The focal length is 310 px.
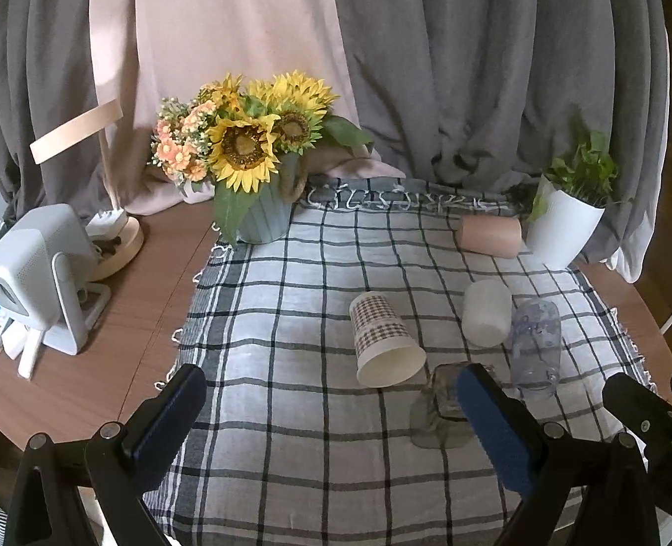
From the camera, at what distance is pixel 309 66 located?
1.414ft

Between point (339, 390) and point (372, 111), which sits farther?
point (372, 111)

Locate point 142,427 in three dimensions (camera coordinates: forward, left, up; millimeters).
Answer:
(62, 53, -42)

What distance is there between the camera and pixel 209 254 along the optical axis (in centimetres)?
49.4

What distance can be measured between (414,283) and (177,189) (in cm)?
55.8

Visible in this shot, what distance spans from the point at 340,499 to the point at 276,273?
325 millimetres

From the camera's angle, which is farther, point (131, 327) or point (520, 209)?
point (520, 209)

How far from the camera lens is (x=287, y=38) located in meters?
0.397

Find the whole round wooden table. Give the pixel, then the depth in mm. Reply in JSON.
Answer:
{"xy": [102, 349], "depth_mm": 337}

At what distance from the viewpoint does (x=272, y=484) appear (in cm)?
23.6

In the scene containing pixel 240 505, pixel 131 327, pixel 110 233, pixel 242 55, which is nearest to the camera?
pixel 240 505

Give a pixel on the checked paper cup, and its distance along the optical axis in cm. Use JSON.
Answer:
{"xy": [381, 339], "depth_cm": 29.2}

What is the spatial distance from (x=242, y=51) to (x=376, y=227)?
1.353 ft

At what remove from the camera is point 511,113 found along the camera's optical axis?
1.383 feet

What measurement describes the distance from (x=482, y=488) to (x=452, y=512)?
41mm

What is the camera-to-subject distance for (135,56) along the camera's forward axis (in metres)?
0.397

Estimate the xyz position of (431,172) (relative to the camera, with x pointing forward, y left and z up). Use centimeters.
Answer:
(58.7, -19.7, 20.9)

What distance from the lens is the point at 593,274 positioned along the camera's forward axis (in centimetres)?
47.7

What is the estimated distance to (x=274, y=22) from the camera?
37.9cm

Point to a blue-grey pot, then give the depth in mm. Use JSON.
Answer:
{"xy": [266, 214], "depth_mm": 463}
